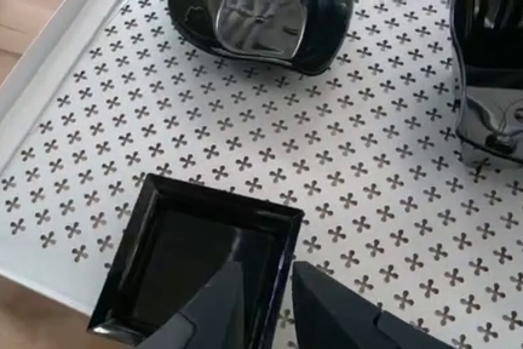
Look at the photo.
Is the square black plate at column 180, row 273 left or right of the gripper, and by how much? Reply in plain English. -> Taken left-right from the claw, the square black plate at column 180, row 273 is located 1.3 inches left.
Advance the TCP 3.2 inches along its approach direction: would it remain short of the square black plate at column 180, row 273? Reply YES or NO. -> NO
